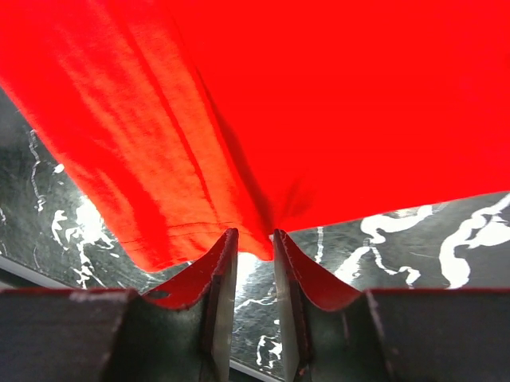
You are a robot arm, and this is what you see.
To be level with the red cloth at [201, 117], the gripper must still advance 0.036 m.
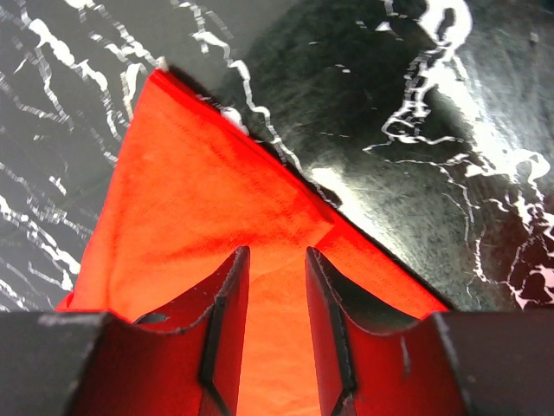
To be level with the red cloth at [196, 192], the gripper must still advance 0.059 m.
